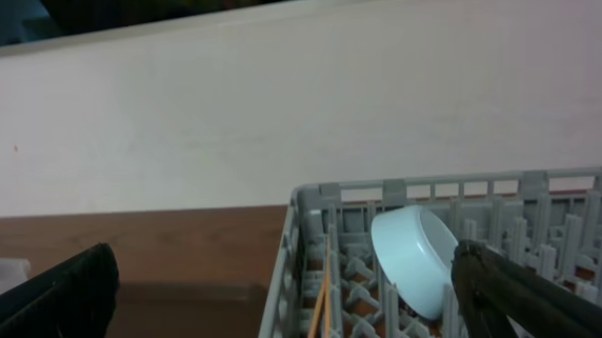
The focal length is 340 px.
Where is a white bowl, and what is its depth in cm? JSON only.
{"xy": [412, 237], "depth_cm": 33.7}
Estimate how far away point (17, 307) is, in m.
0.065
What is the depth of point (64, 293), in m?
0.076
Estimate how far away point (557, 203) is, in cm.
46.7
